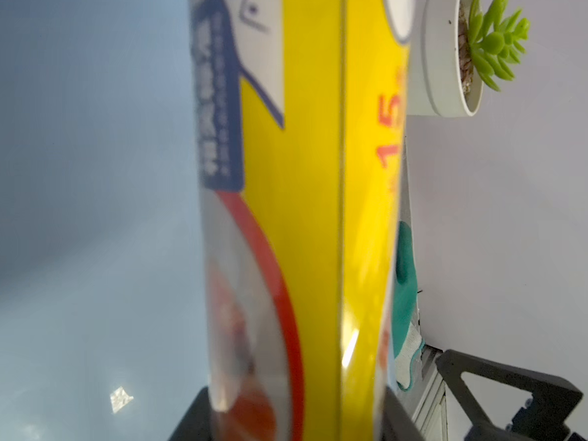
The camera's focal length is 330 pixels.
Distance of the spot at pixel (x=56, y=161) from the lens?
12 cm
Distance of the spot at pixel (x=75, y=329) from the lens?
13 cm
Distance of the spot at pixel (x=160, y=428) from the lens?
16 cm
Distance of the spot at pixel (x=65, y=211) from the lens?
12 cm
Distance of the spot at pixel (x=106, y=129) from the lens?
13 cm
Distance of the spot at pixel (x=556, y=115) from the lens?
37 cm
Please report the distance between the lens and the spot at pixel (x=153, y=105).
15 cm
